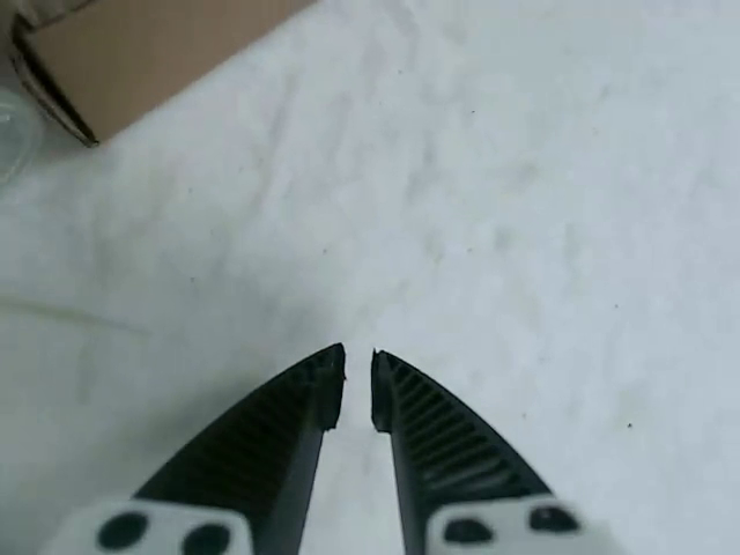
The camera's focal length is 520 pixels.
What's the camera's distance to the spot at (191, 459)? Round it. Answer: I'd estimate 0.09 m.
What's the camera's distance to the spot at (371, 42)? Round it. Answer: I'd estimate 0.17 m.
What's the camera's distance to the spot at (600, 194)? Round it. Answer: I'd estimate 0.19 m.
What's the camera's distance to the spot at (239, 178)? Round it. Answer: I'd estimate 0.16 m.
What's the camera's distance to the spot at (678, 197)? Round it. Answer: I'd estimate 0.20 m.
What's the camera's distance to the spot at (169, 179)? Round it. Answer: I'd estimate 0.15 m.
